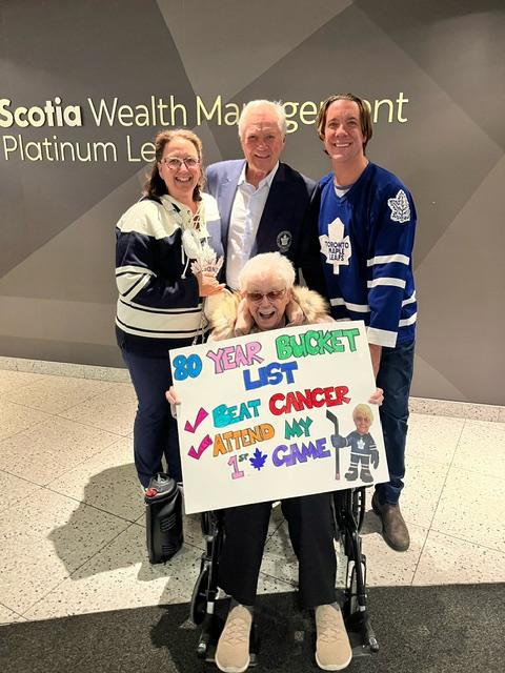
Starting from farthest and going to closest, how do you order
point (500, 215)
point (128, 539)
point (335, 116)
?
point (500, 215) > point (128, 539) > point (335, 116)

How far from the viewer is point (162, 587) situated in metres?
2.00

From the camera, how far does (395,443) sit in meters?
2.22

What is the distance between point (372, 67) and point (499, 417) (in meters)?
2.29

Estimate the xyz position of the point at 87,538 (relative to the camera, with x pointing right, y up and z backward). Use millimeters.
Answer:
(-724, -891, -2277)

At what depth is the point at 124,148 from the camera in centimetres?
358

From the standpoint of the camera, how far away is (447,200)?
3078 mm

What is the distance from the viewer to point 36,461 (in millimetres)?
2891

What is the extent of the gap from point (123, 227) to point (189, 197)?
290 mm

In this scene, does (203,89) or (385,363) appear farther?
(203,89)

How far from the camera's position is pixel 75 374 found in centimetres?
416

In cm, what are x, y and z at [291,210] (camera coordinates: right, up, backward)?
(16, 50, -205)

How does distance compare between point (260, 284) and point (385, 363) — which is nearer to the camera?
point (260, 284)

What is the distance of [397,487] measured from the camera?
2299 mm

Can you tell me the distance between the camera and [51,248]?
3.98 m

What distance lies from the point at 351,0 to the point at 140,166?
1.66 metres

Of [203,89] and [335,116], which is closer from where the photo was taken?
[335,116]

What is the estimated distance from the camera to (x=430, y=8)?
2.82 m

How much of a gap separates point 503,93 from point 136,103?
2254 millimetres

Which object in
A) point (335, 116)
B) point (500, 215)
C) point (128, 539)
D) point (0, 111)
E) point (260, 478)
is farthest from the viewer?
point (0, 111)

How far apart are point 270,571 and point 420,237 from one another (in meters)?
2.14

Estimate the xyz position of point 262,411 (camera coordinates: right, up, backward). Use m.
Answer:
(0.03, -0.23, -1.62)

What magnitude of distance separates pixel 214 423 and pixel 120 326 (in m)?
0.74
